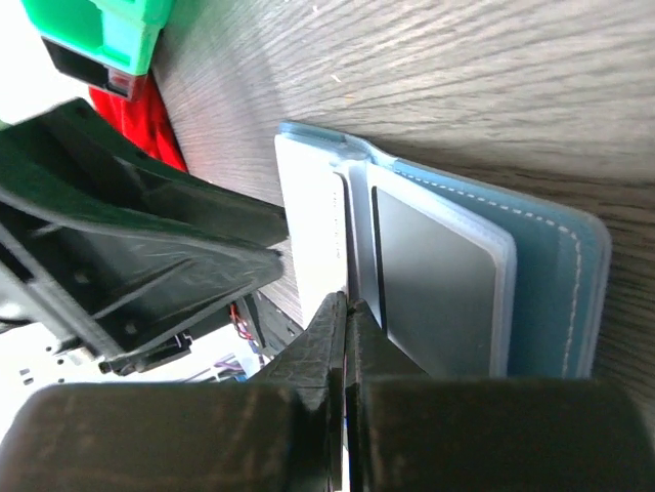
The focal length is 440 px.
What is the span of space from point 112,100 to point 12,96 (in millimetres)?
295

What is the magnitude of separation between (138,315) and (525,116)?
0.178 m

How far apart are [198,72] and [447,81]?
241 millimetres

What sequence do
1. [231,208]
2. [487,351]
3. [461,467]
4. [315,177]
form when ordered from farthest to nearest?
[231,208], [315,177], [487,351], [461,467]

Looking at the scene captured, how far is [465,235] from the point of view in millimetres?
91

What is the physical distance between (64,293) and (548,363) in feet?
0.575

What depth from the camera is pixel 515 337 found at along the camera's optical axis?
0.089 m

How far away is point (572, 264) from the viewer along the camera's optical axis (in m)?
0.076

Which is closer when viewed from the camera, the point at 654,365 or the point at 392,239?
the point at 654,365

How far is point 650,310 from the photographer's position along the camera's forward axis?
77 mm

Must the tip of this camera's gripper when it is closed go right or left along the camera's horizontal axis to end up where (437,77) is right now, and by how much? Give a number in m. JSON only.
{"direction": "right", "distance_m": 0.019}

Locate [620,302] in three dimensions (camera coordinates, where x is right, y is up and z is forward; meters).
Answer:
(0.057, -0.011, 0.082)

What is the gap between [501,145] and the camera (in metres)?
0.094

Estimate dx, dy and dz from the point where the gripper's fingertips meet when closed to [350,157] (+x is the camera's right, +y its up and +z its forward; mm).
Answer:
(0, 45, -21)

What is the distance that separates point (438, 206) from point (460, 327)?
2.8 cm

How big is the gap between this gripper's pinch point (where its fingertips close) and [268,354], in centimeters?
35.0

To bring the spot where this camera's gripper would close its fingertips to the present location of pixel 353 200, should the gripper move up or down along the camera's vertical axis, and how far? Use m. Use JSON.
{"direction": "up", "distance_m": 0.033}

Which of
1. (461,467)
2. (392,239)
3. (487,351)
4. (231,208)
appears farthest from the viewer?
(231,208)

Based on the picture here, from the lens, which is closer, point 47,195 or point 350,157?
point 350,157

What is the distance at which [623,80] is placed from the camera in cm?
6.7

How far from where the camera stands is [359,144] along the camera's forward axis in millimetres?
140

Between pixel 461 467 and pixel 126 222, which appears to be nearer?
pixel 461 467

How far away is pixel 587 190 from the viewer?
0.262 feet

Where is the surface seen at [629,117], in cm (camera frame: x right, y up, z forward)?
(4.9, 2.1, 6.8)

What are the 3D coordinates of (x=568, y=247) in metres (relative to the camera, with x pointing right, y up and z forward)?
(0.043, 0.000, 0.076)

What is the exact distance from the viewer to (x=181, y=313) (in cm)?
19.9

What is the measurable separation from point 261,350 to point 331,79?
0.400m
